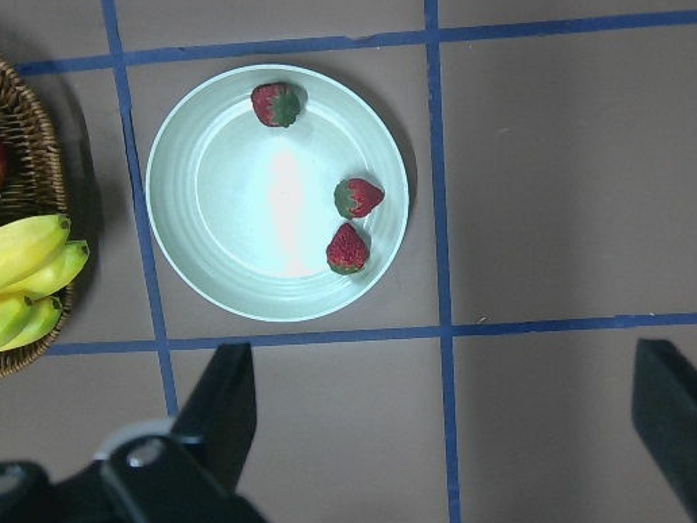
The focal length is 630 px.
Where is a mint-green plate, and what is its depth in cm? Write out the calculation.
Position in the image: (243, 215)
Opposite edges: (146, 193), (408, 193)
Span in pixels = 408 − 146 = 262 px
Real span ≈ 19.7 cm
Distance = focal length × real span ÷ span in pixels = 630 × 19.7 ÷ 262 = 47.4 cm
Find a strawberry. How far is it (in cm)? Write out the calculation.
Position in the image: (346, 250)
Opposite edges: (334, 236), (358, 271)
Span in pixels = √((358 − 334)² + (271 − 236)²) = 42 px
Real span ≈ 3.2 cm
Distance = focal length × real span ÷ span in pixels = 630 × 3.2 ÷ 42 = 48.0 cm
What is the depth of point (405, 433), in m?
0.54
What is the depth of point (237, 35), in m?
0.47
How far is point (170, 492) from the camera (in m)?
0.09
